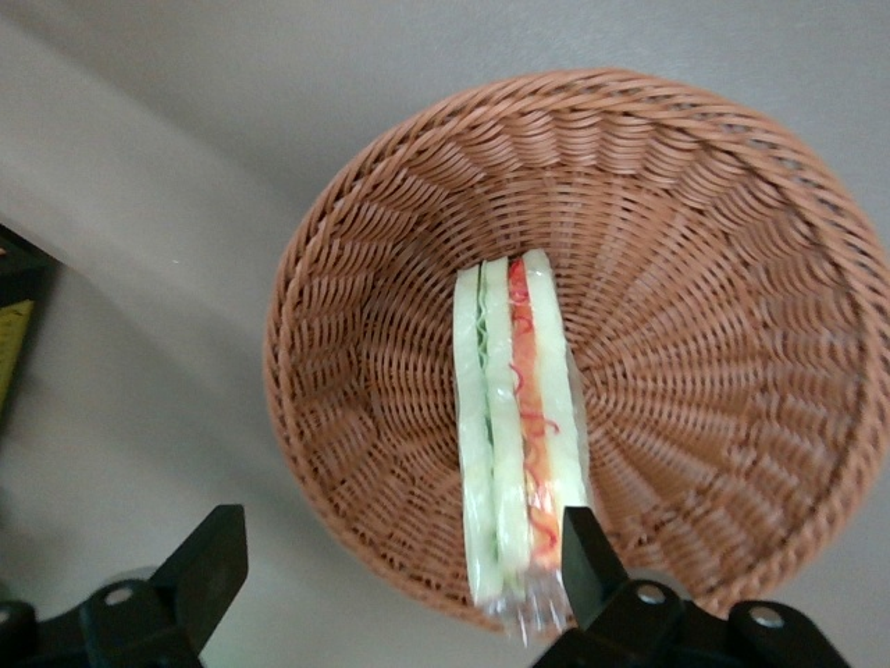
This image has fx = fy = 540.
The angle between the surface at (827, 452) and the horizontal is 62 deg.
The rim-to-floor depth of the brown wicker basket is 4.0 centimetres.
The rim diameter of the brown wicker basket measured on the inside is 27.0 centimetres.
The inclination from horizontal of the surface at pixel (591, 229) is 7 deg.
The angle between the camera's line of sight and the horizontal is 69 deg.
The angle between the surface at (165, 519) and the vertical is 90 deg.
